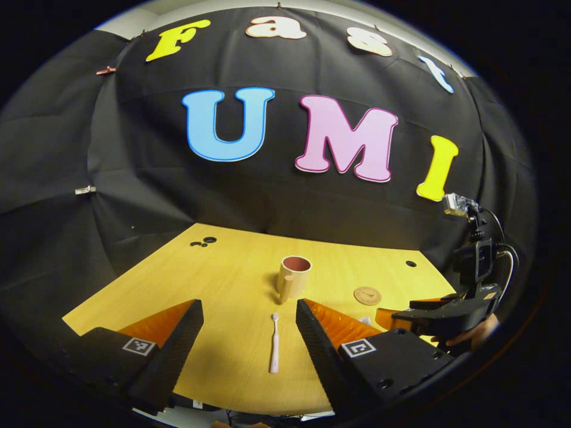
From the camera, how far is pixel (404, 170)?
[a] 113.9 centimeters
[b] 207.5 centimeters
[c] 62.5 centimeters
[d] 34.3 centimeters
Answer: c
Please verify whether the lens is less than 26 centimeters from pixel (304, 292).
[a] No
[b] Yes
Answer: a
Which one's nearer, pixel (265, 337) or the flat round wooden coaster at (367, 294)?
[a] the flat round wooden coaster at (367, 294)
[b] pixel (265, 337)
Answer: b
How far back from the lens is the smooth yellow wood-grain desktop at (229, 274)?
[a] 49.5 centimeters
[b] 31.6 centimeters
Answer: a
How far would I have to move to get from the flat round wooden coaster at (367, 294) to pixel (377, 267) in a straight line?
[a] 54.4 centimeters
[b] 32.5 centimeters
[c] 19.5 centimeters
[d] 11.7 centimeters
Answer: c
